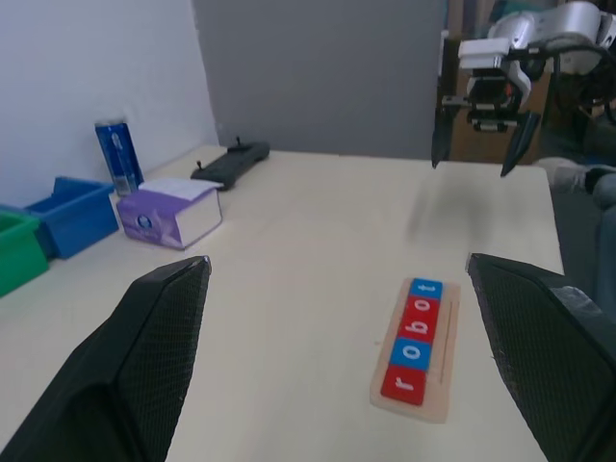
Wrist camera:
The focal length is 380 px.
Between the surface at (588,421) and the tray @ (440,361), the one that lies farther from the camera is the tray @ (440,361).
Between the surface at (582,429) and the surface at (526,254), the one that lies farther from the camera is the surface at (526,254).
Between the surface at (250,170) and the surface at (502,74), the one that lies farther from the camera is the surface at (250,170).
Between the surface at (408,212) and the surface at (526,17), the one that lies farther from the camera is the surface at (408,212).
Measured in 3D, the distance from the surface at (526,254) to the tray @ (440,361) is 9 inches.
